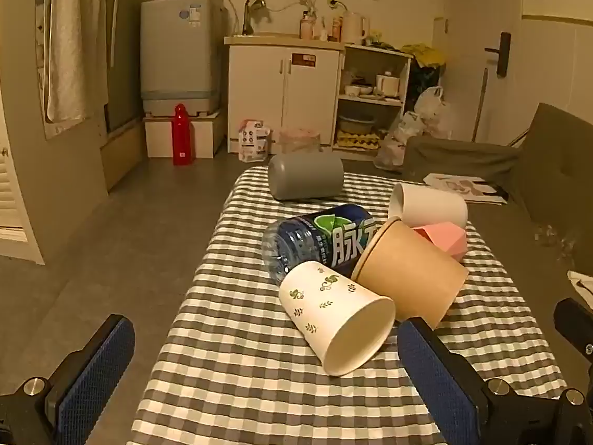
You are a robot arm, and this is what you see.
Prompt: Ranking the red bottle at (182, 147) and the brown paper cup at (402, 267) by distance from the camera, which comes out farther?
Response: The red bottle

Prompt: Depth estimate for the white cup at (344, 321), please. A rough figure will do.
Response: 20 centimetres

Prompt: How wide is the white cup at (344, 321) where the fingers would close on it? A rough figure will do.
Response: 6 centimetres

